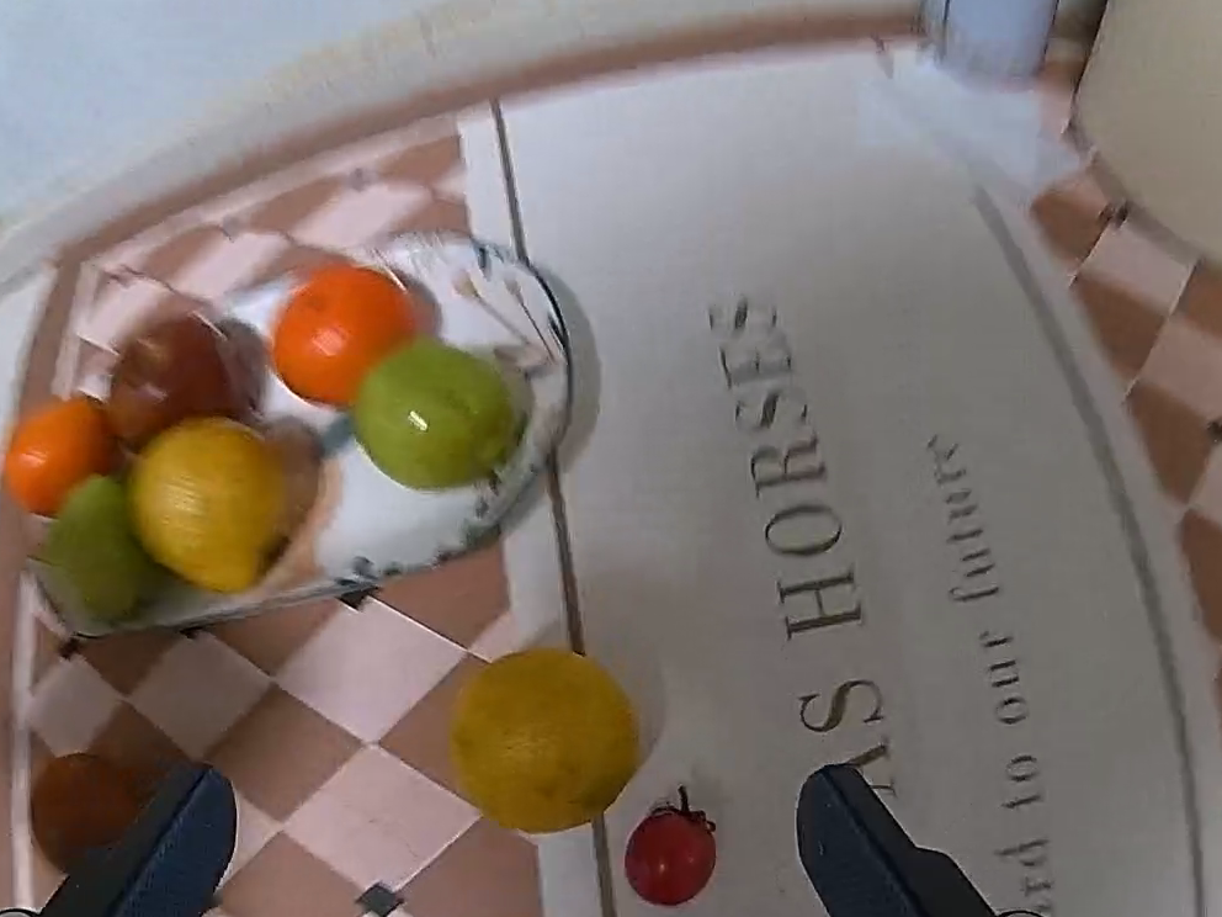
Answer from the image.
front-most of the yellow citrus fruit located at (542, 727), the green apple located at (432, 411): yellow citrus fruit
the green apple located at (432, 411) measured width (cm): 5.3
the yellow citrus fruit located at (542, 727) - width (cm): 5.5
